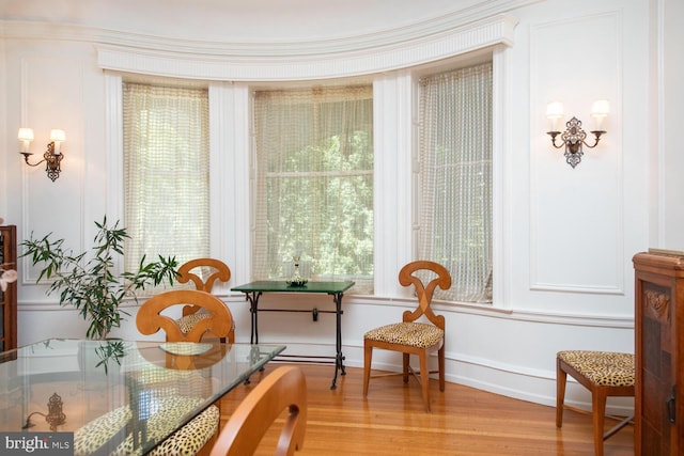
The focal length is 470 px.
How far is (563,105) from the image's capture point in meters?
3.30

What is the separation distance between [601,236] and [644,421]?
1426mm

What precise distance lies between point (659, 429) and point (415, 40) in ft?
10.7

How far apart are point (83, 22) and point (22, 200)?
1647 millimetres

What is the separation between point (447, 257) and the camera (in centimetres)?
407

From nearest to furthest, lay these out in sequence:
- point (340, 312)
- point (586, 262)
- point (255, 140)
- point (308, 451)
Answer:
point (308, 451) < point (586, 262) < point (340, 312) < point (255, 140)

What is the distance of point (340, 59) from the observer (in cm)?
430

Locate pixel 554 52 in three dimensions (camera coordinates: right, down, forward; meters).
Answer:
(1.51, -1.25, 3.33)

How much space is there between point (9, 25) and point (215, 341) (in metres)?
3.29

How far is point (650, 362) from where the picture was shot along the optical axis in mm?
2029

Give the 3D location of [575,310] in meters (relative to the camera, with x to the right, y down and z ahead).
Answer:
(1.63, 0.57, 3.26)

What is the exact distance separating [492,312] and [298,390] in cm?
302

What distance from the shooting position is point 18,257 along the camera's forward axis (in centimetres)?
392

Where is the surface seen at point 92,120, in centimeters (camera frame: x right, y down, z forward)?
(-220, -95, 412)

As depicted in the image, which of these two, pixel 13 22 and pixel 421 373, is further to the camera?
pixel 13 22

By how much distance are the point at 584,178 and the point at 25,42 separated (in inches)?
183

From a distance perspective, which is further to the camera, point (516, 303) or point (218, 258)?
point (218, 258)

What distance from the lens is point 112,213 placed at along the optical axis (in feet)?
13.7

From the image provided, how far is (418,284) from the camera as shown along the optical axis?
3.90 metres

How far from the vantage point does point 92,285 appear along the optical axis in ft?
12.7

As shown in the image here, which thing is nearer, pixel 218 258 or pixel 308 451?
pixel 308 451

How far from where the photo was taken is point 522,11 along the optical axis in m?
3.47

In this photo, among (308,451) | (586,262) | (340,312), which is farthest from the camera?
(340,312)
